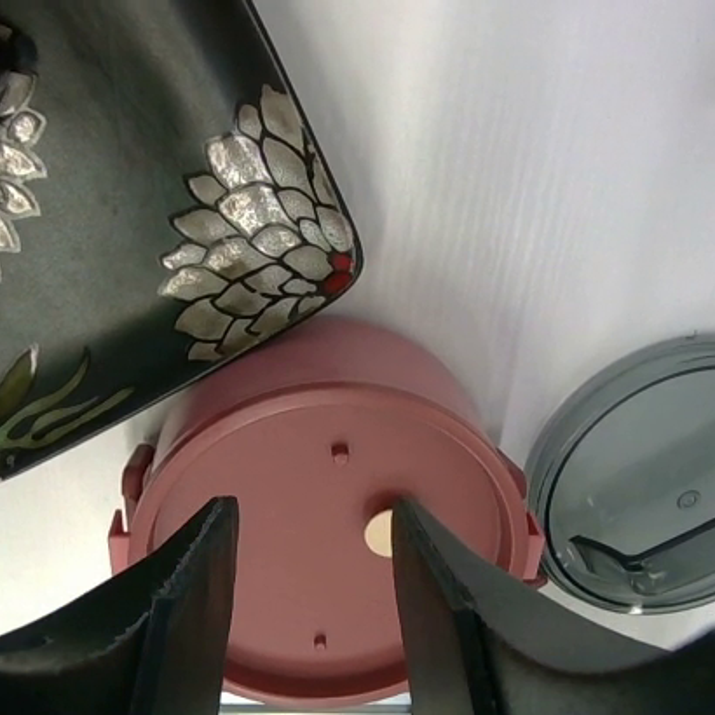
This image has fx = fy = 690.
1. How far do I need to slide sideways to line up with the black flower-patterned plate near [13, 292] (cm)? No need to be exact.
11 centimeters left
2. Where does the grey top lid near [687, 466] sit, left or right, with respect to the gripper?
Right
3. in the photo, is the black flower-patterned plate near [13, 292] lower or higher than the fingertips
Higher
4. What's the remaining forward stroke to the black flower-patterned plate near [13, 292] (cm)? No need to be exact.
Roughly 12 centimeters
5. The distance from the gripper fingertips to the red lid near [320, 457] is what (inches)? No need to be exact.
Roughly 3 inches
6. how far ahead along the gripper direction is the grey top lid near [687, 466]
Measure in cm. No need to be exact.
Roughly 10 centimeters
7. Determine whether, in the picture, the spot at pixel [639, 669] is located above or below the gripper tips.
Below
